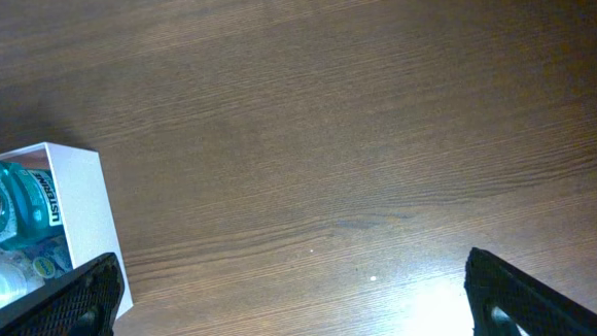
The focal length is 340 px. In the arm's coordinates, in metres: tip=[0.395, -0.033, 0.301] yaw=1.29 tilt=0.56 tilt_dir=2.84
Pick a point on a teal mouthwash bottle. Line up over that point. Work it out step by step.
Teal mouthwash bottle: at (7, 205)
Where the gripper would land: (280, 212)
Error right in the picture ~ -0.228 m
Error up in the picture ~ 0.012 m
Picture right, in the arm's axes = (cos(yaw), sin(yaw)) = (cos(1.29), sin(1.29)) = (0.277, 0.961)
Picture up, in the arm's axes = (-sin(yaw), cos(yaw)) = (-0.961, 0.277)
Move = error right * picture right + error up * picture up = -0.228 * (0.277, 0.961) + 0.012 * (-0.961, 0.277) = (-0.075, -0.216) m
Goal = tip + move = (0.395, -0.033) + (-0.075, -0.216) = (0.320, -0.249) m
Distance to move = sqrt((-0.075)**2 + (-0.216)**2) = 0.229 m
Lined up before the move (within 0.02 m)? 0.229 >= 0.02, so no
